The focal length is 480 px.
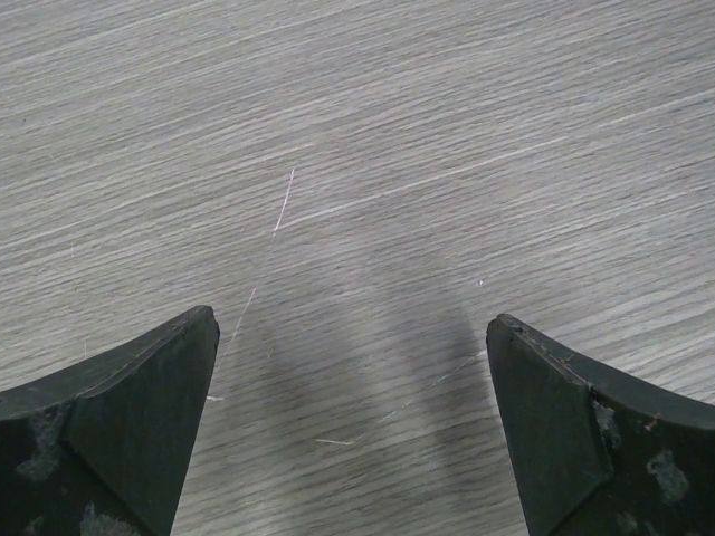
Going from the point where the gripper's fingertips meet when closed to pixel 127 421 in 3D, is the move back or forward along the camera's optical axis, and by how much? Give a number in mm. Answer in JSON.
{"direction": "back", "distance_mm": 55}

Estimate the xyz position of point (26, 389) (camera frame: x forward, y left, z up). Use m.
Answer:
(0.088, 0.061, -0.022)

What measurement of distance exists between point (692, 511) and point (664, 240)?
14.9 cm

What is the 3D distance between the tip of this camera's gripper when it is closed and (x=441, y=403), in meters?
0.049

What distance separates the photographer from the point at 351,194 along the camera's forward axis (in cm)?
19.9

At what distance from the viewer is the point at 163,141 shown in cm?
21.4

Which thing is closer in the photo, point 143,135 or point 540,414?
point 540,414

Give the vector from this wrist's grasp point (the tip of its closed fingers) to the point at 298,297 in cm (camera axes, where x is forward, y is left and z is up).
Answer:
(3.7, 2.0, 0.6)

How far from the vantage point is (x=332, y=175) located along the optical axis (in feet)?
0.664

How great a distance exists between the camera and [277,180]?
204mm

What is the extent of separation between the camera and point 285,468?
0.546 feet

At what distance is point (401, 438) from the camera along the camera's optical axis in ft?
0.548

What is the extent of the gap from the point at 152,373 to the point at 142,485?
2.3cm

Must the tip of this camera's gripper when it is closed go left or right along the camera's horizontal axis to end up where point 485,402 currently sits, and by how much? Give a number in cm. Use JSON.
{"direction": "right", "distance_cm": 4.8}

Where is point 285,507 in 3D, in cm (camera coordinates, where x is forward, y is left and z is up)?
(16.2, 2.4, -8.1)

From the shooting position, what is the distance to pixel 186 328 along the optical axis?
0.127 meters

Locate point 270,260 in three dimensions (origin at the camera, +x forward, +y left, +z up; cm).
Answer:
(19.2, 3.4, 0.3)

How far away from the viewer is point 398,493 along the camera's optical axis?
16.2 centimetres

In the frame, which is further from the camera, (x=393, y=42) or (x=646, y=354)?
(x=393, y=42)

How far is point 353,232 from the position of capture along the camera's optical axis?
0.193 metres

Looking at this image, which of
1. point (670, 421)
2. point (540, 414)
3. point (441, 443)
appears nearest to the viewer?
point (670, 421)

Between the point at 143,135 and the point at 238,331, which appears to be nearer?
the point at 238,331

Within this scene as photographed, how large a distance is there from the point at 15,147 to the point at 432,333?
0.670 ft

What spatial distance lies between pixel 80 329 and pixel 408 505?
13.9cm

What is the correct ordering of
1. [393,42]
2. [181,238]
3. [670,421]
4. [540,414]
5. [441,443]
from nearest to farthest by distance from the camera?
[670,421] → [540,414] → [441,443] → [181,238] → [393,42]

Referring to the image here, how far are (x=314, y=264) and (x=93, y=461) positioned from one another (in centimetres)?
11.7

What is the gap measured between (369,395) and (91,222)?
0.137m
